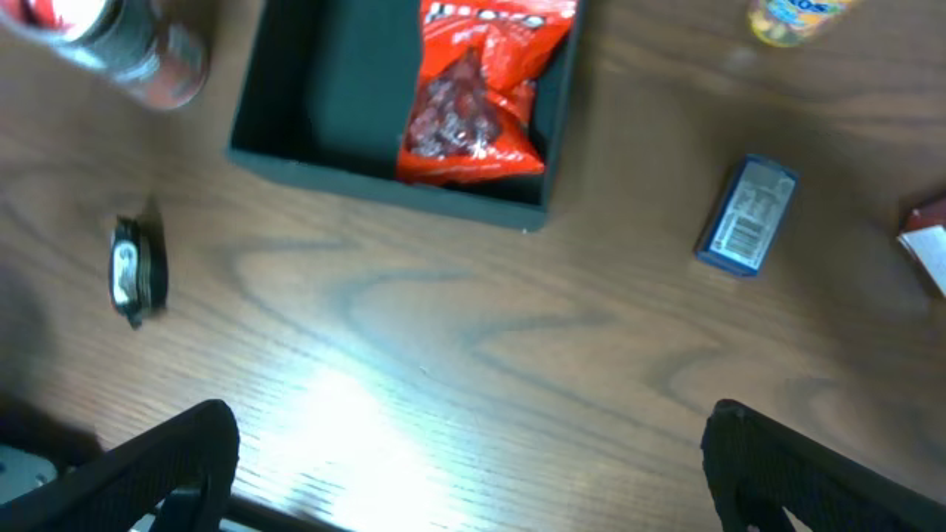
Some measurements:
A gripper closing on the small blue box needs an opening of about 0.042 m.
Along its longest axis, the small blue box measures 0.080 m.
